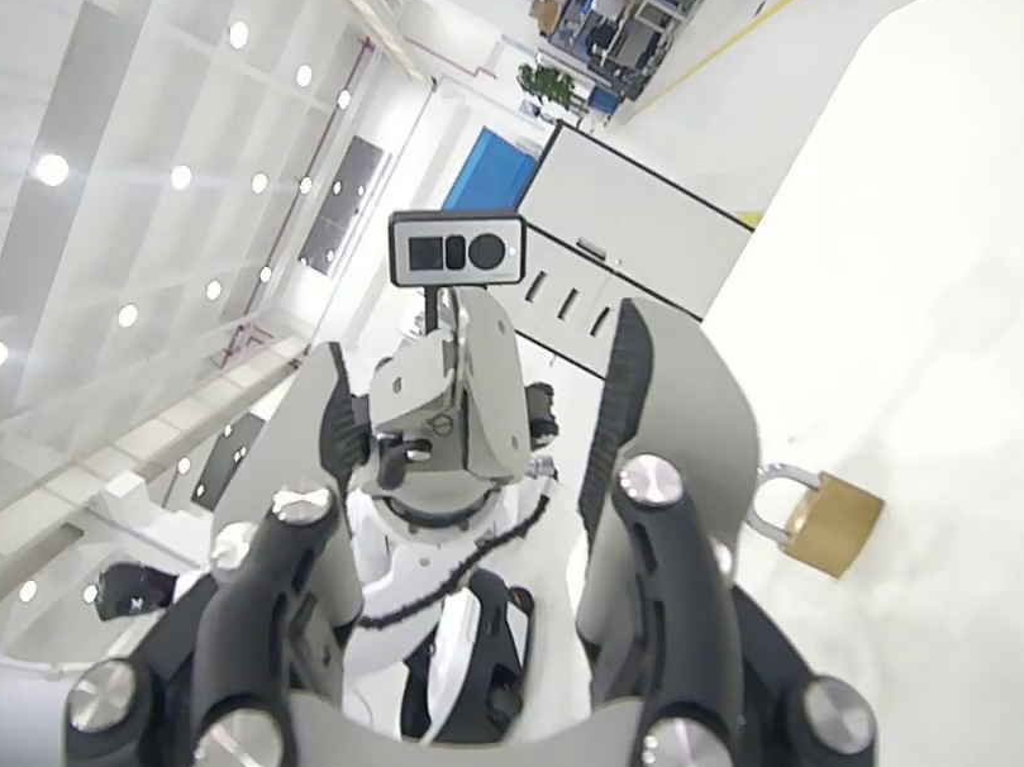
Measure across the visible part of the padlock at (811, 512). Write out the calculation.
Real size ≈ 4.6 cm
Opposite edges: (791, 557), (830, 474)
Size in pixels = √((830 − 791)² + (557 − 474)²) = 92 px
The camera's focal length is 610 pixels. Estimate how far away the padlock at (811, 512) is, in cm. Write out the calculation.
Distance = focal length × real size / size in pixels = 610 × 4.6 / 92 = 30.5 cm
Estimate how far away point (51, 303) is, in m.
4.838
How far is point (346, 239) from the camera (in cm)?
761.1
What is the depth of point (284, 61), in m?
6.377
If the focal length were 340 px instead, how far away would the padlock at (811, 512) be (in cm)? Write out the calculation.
Distance = focal length × real size / size in pixels = 340 × 4.6 / 92 = 17.0 cm
